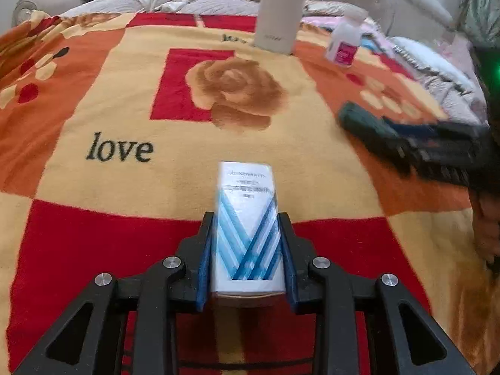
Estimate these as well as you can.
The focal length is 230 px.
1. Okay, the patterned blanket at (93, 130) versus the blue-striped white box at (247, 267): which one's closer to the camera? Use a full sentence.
Of the patterned blanket at (93, 130) and the blue-striped white box at (247, 267), the shallower in depth is the blue-striped white box.
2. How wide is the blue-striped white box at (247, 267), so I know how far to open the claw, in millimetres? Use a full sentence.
Width-wise, the blue-striped white box at (247, 267) comes in at 29 mm.
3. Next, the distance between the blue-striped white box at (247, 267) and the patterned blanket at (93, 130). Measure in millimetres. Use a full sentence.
The distance from the blue-striped white box at (247, 267) to the patterned blanket at (93, 130) is 161 mm.
